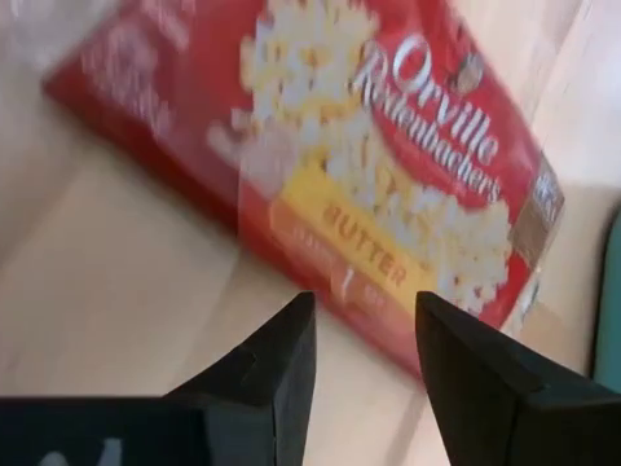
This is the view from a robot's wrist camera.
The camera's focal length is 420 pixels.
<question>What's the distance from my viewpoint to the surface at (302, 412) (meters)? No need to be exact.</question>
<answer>0.08 meters.</answer>
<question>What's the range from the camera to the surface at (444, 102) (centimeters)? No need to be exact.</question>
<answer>13 centimeters.</answer>
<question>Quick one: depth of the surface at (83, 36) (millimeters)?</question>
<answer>94 millimeters.</answer>
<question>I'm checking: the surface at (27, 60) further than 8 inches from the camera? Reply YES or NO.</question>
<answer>NO.</answer>
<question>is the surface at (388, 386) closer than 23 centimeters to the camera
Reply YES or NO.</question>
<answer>YES.</answer>
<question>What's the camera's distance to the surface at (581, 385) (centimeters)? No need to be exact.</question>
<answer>6 centimeters.</answer>
